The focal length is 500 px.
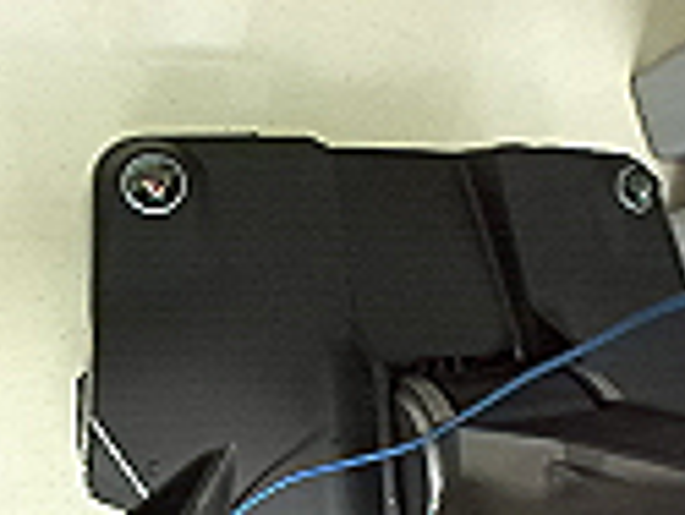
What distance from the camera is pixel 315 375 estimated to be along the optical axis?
422mm

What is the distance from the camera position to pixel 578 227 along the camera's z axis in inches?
22.48

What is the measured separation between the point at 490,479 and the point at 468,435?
28 millimetres

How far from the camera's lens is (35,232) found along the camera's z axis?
648 millimetres

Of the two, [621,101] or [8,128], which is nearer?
[8,128]

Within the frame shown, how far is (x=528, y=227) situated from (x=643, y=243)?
0.517ft

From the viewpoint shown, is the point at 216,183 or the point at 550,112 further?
the point at 550,112

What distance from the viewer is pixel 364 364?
0.437 meters

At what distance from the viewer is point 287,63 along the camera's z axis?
2.695 feet

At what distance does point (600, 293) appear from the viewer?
0.555 meters

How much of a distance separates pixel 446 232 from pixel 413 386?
0.217 meters

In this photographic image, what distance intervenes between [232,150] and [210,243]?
9.3 cm

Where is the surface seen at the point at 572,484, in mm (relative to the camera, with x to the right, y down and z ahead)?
(119, 119, 269)

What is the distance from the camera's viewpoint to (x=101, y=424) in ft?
1.234

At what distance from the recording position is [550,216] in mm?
562

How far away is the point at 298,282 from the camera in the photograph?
44.6 cm

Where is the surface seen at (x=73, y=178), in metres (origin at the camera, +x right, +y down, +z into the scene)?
(-0.377, -0.112, 0.674)

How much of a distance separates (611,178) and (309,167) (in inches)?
14.43

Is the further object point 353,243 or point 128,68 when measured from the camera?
point 128,68

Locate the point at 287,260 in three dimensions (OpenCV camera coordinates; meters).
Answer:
(-0.050, 0.002, 0.450)

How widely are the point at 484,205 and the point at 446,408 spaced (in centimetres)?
28.1

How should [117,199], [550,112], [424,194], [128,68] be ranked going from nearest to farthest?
[117,199], [424,194], [128,68], [550,112]

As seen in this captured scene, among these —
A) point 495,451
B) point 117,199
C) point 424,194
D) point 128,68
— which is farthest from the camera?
point 128,68
